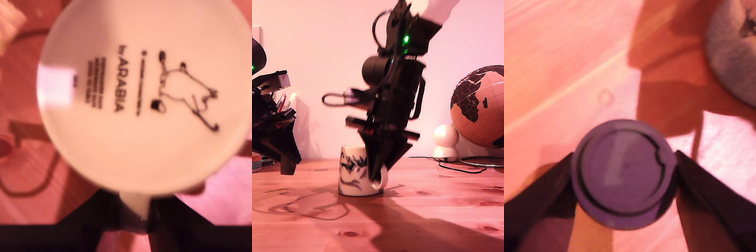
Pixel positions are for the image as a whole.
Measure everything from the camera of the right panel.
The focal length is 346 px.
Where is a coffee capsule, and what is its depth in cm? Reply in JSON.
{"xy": [622, 173], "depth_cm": 12.1}
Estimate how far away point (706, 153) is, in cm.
19.5
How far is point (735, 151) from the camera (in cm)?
19.7
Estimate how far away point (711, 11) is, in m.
0.224
